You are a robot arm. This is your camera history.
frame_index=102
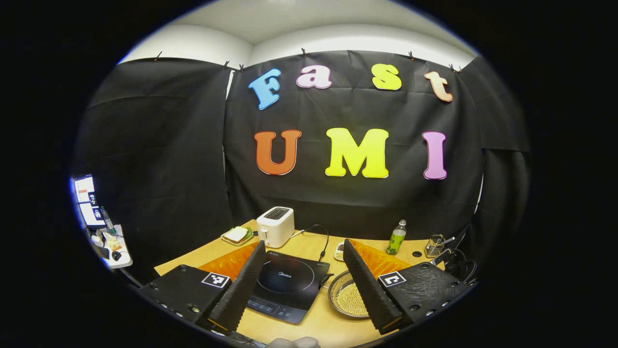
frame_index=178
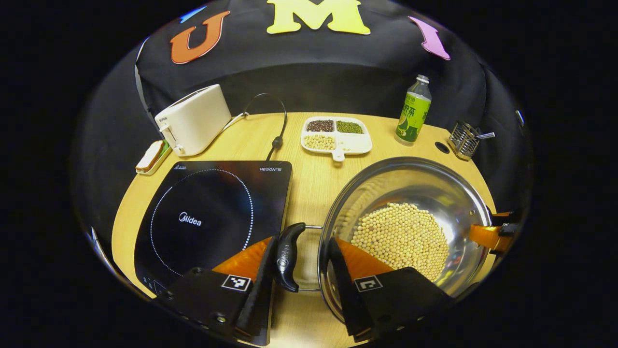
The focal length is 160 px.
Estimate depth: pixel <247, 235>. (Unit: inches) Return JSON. {"result_in": 6.1}
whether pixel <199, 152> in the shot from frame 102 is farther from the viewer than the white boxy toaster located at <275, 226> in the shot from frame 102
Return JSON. {"result": true}
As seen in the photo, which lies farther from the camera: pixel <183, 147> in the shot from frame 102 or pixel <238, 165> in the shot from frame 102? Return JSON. {"result": "pixel <238, 165> in the shot from frame 102"}
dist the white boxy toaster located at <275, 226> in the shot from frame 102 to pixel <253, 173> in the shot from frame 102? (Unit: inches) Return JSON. {"result_in": 18.7}
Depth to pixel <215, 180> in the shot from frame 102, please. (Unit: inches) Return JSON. {"result_in": 35.7}
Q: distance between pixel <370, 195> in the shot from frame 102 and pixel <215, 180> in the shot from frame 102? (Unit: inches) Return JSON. {"result_in": 38.1}
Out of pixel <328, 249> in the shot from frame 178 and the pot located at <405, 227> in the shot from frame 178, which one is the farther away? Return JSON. {"result": "pot located at <405, 227> in the shot from frame 178"}
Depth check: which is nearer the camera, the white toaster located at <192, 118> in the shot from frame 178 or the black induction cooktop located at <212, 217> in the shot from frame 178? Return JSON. {"result": "black induction cooktop"}
